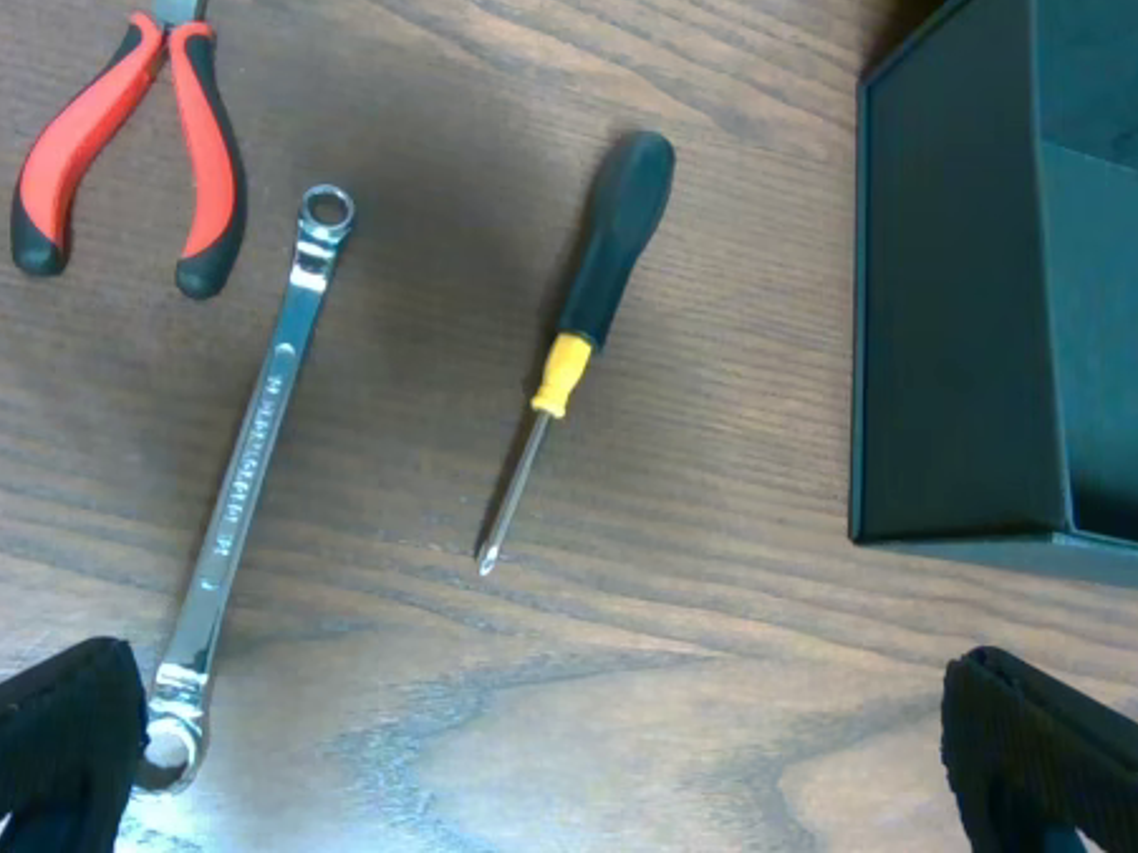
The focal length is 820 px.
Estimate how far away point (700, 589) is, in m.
0.254
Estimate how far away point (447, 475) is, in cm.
23.9
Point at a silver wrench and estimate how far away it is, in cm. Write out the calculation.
Location: (177, 700)
Opposite edges: (158, 791), (327, 185)
Size in the image = sqrt((327 - 158)^2 + (791 - 185)^2) = 629 px
True size ≈ 16.7 cm
Depth = focal length * true size / size in the image = 820 * 16.7 / 629 = 21.8 cm
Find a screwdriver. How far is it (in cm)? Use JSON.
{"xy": [637, 167], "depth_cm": 25.9}
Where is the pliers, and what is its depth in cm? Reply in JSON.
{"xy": [76, 135], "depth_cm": 22.0}
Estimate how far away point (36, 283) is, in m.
0.219
